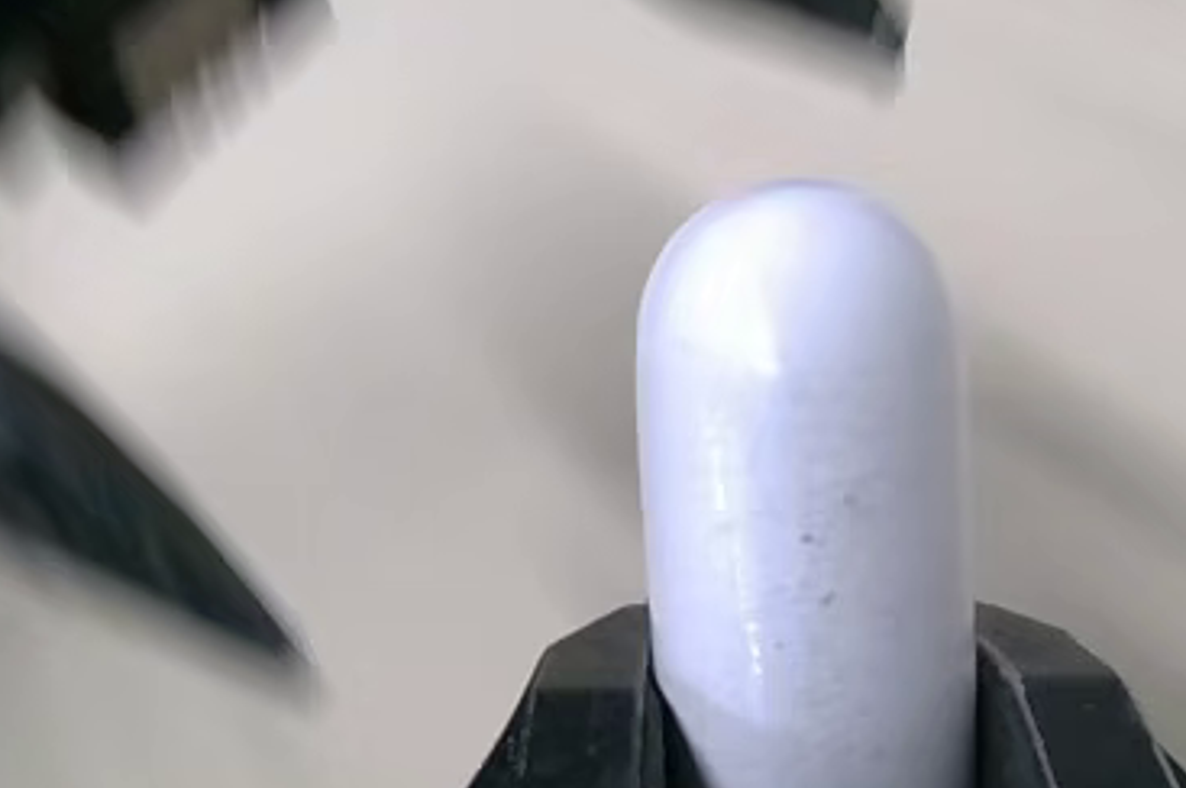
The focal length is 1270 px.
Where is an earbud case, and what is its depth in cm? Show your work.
Position in the image: (803, 450)
Edge pixels: (647, 590), (967, 575)
Size in the image = √((967 - 647)² + (590 - 575)²) = 320 px
Real size ≈ 2.0 cm
Depth = focal length × real size / size in the image = 1270 × 2.0 / 320 = 7.9 cm
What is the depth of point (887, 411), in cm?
7.5
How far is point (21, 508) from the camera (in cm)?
10.3
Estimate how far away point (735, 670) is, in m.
0.08
